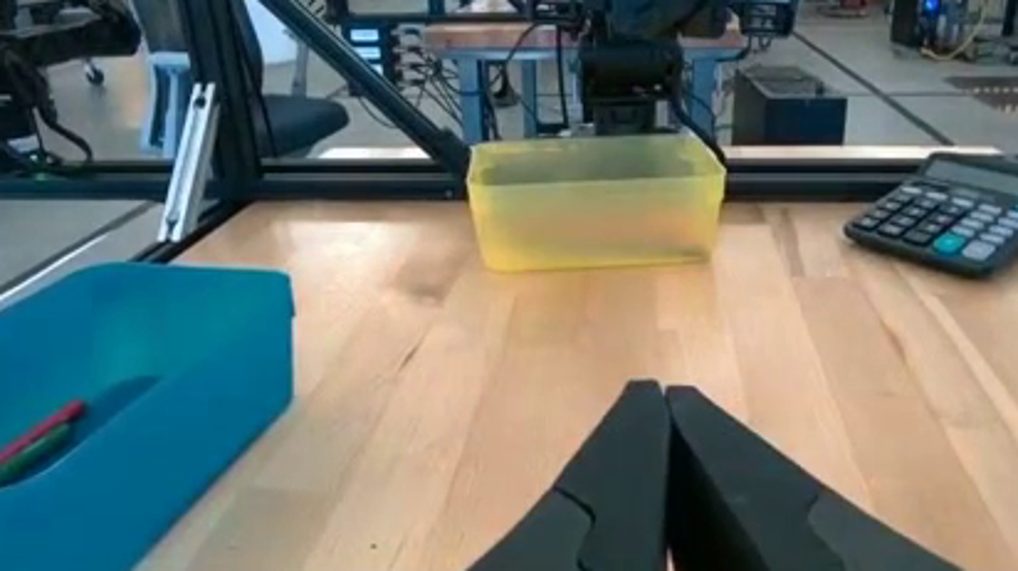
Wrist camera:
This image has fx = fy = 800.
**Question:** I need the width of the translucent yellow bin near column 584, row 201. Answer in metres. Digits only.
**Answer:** 0.181

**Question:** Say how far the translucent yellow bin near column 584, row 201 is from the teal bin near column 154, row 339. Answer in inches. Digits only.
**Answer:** 11.3

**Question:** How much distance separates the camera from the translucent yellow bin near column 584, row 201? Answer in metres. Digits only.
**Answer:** 0.576

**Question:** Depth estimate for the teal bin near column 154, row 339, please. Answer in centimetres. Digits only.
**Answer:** 44.1

